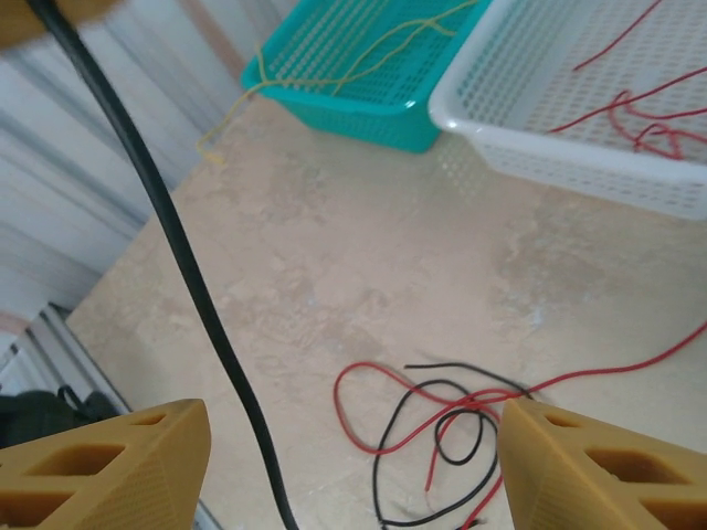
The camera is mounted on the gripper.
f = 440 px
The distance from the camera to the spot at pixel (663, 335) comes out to 32.3 centimetres.
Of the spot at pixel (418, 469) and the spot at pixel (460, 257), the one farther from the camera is the spot at pixel (460, 257).
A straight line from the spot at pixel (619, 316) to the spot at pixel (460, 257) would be 14.1 centimetres long.
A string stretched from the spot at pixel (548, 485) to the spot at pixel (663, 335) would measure 32.3 centimetres.
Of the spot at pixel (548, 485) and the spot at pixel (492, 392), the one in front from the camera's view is the spot at pixel (548, 485).
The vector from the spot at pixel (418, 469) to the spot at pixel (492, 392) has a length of 8.6 centimetres.
